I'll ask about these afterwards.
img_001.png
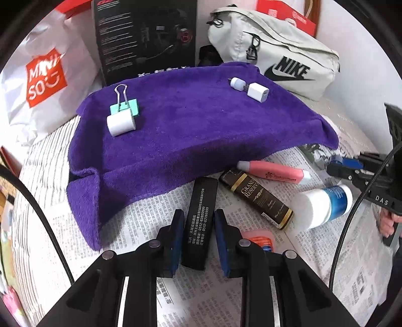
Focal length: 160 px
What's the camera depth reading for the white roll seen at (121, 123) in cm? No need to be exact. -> 16 cm
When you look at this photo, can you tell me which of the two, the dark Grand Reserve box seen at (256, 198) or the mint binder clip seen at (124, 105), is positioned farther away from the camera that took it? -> the mint binder clip
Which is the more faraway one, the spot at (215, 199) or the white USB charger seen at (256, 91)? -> the white USB charger seen at (256, 91)
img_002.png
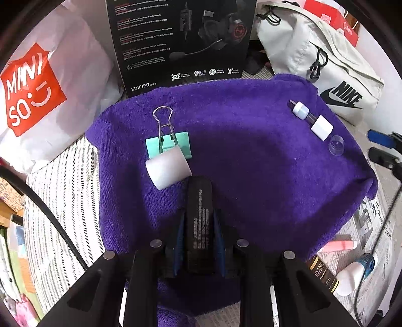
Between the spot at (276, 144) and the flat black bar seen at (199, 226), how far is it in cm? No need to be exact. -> 13 cm
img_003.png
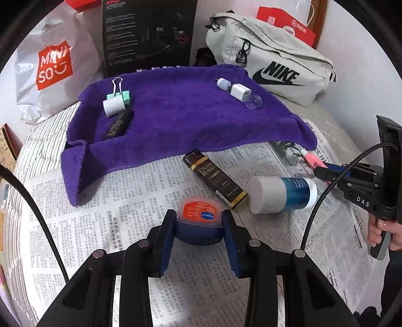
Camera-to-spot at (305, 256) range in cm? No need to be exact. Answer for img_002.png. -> 11 cm
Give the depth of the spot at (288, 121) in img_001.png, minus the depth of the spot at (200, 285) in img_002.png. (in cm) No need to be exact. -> 11 cm
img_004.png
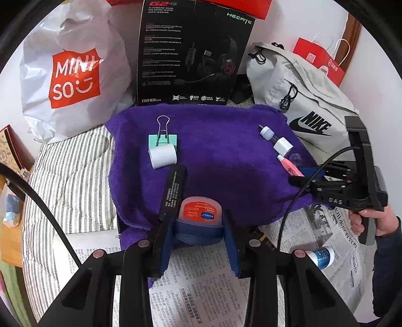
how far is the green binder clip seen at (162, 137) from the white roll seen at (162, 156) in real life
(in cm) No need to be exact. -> 4 cm
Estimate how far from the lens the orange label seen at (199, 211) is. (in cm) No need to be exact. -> 11 cm
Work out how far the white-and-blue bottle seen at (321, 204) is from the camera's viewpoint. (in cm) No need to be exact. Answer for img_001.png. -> 10 cm
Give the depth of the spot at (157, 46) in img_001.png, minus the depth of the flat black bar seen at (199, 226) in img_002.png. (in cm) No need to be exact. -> 12 cm
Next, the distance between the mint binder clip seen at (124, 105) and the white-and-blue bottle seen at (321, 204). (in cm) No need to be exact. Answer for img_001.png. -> 26 cm
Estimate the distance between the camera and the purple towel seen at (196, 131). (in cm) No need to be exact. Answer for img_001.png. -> 18 cm
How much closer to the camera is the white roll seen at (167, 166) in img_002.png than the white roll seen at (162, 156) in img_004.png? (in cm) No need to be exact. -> 7 cm
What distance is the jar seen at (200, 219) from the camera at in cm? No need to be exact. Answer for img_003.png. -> 11 cm
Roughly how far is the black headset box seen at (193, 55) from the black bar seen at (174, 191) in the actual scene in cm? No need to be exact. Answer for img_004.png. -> 24 cm
